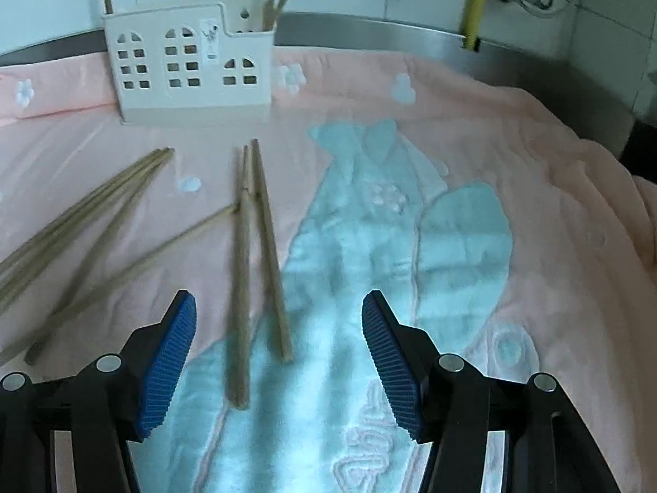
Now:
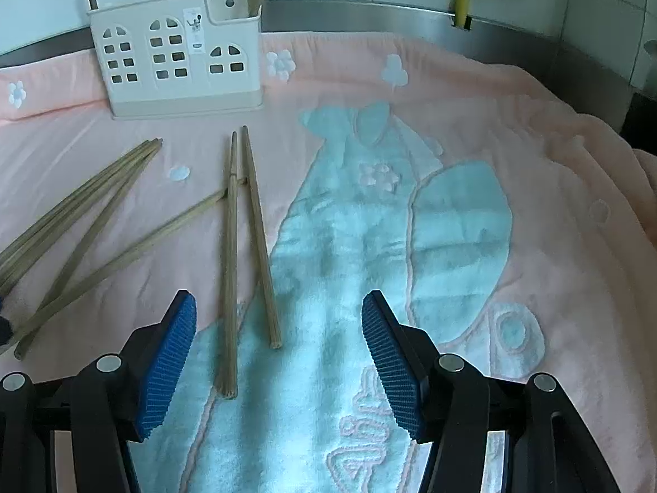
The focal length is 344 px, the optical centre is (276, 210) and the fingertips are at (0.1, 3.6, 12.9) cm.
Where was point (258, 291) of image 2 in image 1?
[269, 305]
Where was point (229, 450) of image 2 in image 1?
[240, 459]
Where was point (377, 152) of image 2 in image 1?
[384, 170]
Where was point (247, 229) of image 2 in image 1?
[258, 244]
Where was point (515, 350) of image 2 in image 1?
[511, 369]
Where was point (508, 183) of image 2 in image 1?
[510, 207]
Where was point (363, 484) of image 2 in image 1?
[367, 491]
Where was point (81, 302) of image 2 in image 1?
[92, 310]
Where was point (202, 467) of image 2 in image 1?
[214, 475]
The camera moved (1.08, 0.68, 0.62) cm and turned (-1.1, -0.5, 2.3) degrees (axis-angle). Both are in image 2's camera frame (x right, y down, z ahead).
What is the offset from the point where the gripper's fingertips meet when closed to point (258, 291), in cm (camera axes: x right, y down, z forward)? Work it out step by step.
In image 1: (269, 305)
Lens distortion: small
Corrected for the turn = (269, 305) rotated by (1.1, 0.5, -2.3) degrees = (276, 298)
Disparity in x = 276 - 258 = 18 px
Pixels from centre = 276 - 276 = 0 px
Depth = (focal length * move right - pixels from centre * move ahead) / disparity = (344 * 1.08 - 0 * 0.62) / 18 = (371.52 - 0) / 18 = 371.52 / 18 = 20.6 cm
Right of the camera = (x - centre x) * depth / focal length = (258 - 276) * 20.6 / 344 = -1.1 cm
Down from the camera = (y - centre y) * depth / focal length = (291 - 210) * 20.6 / 344 = 4.9 cm
Offset = (right, down, depth) - fingertips = (-1.1, 4.9, 20.6) - (0.1, 3.6, 12.9) = (-1.2, 1.3, 7.7) cm
Between the fingers? no
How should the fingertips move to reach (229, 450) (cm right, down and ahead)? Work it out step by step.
In image 1: (240, 459)
Lens distortion: too large to triangulate
Depth by eye: about 12.9 cm
Right of the camera: about -2.2 cm
Down from the camera: about 11.0 cm
Offset = (right, down, depth) - fingertips = (-2.2, 11.0, 12.9) - (0.1, 3.6, 12.9) = (-2.3, 7.4, 0.0) cm
Between the fingers? no
